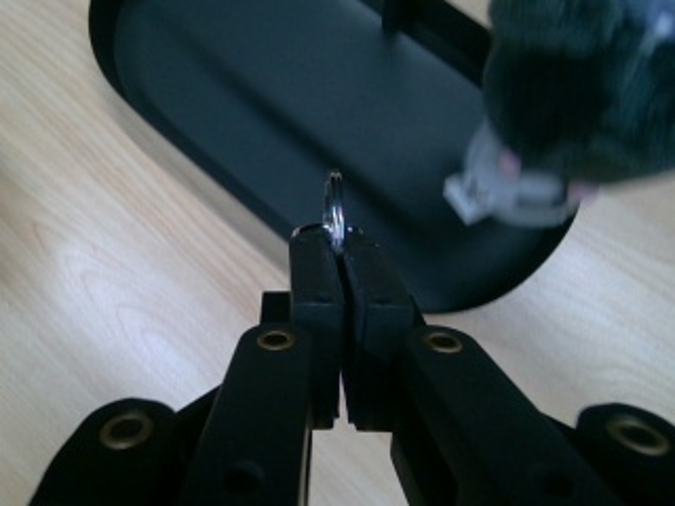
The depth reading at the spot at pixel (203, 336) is 0.254 m.
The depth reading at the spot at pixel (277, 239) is 0.262 m.
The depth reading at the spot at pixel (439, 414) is 0.062 m.
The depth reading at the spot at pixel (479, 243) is 0.261 m.
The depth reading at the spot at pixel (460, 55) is 0.273 m.
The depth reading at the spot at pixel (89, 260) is 0.260 m.
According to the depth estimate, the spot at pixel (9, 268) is 0.259 m from the camera.
